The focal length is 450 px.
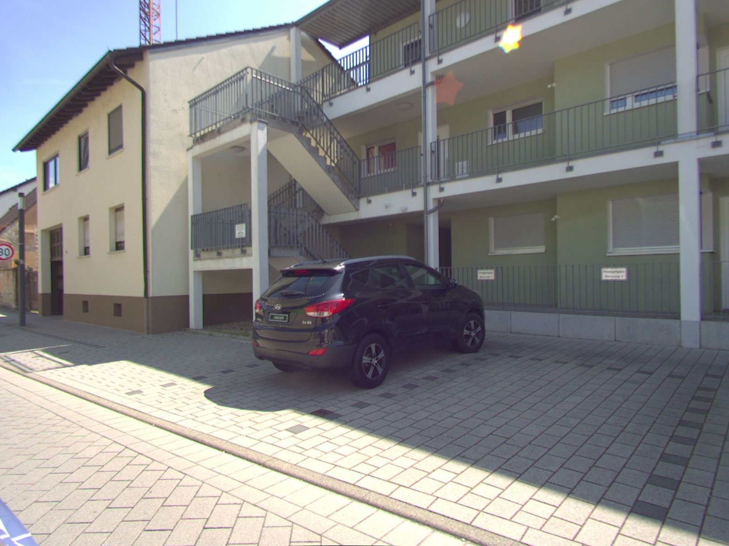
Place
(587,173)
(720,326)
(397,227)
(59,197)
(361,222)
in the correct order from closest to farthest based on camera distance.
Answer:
1. (720,326)
2. (587,173)
3. (397,227)
4. (361,222)
5. (59,197)

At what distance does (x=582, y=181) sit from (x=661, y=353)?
4.35 meters

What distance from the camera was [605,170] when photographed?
9029 mm

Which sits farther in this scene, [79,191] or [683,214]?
[79,191]

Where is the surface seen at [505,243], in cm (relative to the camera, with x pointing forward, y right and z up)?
(1260, 383, 79)

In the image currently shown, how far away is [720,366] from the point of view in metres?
6.25

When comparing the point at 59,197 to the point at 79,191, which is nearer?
the point at 79,191

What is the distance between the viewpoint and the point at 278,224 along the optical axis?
10.5 metres

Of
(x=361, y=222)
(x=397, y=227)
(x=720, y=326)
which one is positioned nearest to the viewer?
(x=720, y=326)

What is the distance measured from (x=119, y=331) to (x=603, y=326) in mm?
11570

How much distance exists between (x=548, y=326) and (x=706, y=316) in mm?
2533

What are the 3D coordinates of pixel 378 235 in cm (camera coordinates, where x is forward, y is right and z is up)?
(1530, 46, 122)

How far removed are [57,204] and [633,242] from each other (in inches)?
760

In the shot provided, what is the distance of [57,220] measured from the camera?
56.8 ft

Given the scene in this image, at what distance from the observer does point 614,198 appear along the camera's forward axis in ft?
33.4

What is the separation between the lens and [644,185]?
379 inches

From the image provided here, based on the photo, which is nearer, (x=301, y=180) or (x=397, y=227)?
(x=301, y=180)

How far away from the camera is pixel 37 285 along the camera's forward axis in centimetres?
2086

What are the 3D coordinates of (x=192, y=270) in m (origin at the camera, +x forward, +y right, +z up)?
(11.92, -4.61, 0.07)

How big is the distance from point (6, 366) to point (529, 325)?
32.3ft

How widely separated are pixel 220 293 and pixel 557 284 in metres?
9.12

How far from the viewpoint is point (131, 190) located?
12362 millimetres

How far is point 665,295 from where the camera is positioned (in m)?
9.39
